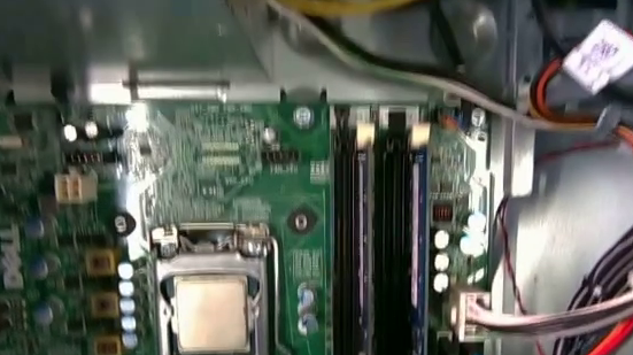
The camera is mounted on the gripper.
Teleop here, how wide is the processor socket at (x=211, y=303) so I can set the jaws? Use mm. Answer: About 30 mm
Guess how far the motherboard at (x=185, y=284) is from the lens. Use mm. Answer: About 188 mm
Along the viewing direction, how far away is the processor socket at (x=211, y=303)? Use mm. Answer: About 189 mm
